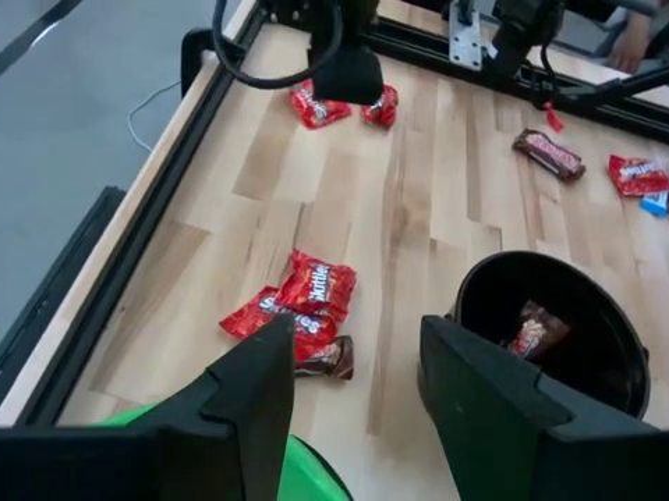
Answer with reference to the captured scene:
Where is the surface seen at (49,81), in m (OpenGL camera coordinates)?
(-1.068, 0.634, -1.644)

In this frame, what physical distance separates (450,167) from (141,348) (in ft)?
1.364

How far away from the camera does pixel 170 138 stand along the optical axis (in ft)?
1.578

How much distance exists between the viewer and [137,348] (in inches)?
14.18

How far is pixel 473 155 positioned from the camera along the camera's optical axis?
60.1 centimetres

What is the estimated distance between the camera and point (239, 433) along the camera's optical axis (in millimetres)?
57

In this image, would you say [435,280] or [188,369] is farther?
[435,280]

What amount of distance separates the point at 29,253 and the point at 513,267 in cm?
134.3

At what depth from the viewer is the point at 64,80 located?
166.4 centimetres

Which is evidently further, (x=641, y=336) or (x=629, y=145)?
(x=629, y=145)

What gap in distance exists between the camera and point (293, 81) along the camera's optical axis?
0.397m

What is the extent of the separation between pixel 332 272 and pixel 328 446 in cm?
15.4

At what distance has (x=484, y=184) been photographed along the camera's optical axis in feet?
1.883

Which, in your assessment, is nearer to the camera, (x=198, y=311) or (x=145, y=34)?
(x=198, y=311)

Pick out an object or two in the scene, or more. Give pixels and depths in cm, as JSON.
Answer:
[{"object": "black cup", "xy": [552, 334], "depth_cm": 38.4}]

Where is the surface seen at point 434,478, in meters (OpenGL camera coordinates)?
(0.079, -0.182, -0.360)

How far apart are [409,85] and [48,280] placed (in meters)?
0.657

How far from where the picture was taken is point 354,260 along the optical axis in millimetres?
461
